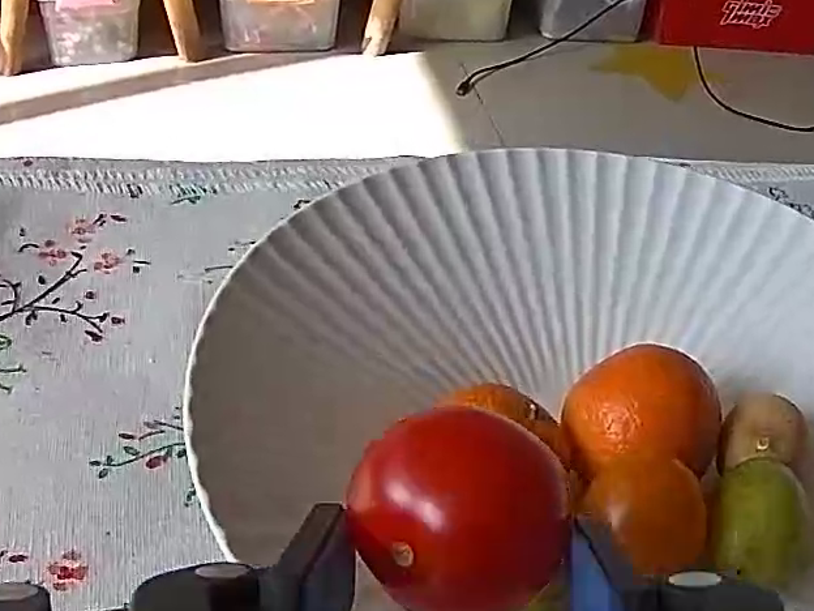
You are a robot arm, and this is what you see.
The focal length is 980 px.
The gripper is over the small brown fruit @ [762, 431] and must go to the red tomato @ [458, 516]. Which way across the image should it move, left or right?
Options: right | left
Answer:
left
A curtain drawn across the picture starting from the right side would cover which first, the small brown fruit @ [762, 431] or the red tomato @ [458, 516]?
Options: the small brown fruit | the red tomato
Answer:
the small brown fruit
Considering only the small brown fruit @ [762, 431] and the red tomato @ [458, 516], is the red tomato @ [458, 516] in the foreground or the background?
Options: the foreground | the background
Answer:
the foreground
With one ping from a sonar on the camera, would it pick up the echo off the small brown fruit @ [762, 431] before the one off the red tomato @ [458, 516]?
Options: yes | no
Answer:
no
